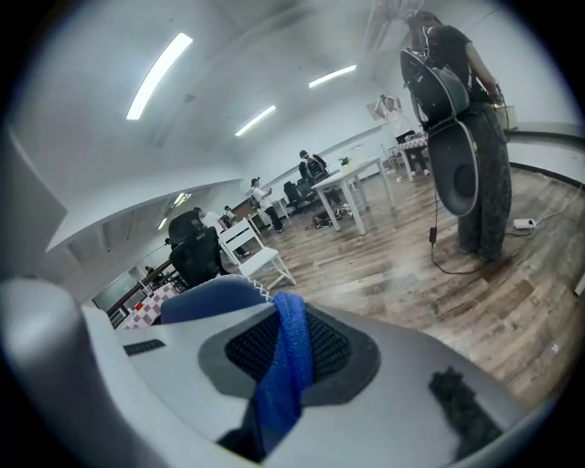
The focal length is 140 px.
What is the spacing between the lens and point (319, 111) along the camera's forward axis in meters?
3.353

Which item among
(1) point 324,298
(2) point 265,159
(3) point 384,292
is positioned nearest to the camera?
(3) point 384,292

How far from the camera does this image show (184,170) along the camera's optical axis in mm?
2667

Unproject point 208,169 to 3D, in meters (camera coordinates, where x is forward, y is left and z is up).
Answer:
(3.393, 2.515, 1.901)

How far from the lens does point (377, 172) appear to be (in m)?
3.820

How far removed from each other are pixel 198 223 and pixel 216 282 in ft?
3.242

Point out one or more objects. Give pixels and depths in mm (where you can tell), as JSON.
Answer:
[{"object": "chair", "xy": [213, 295], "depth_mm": 159}, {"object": "cloth", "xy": [291, 356]}]

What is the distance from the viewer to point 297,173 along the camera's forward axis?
14.788 feet

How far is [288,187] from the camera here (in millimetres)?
4706

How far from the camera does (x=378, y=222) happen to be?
1662mm

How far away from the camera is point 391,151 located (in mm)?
3328

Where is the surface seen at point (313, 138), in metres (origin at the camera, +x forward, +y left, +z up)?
(3.814, -0.558, 3.053)

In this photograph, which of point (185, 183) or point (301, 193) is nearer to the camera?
point (185, 183)

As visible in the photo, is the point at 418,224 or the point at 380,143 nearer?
the point at 418,224

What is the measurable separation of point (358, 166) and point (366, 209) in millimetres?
1018

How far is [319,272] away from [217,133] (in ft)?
14.697

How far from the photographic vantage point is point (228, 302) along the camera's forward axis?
15.5 centimetres

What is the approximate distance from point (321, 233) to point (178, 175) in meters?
3.473
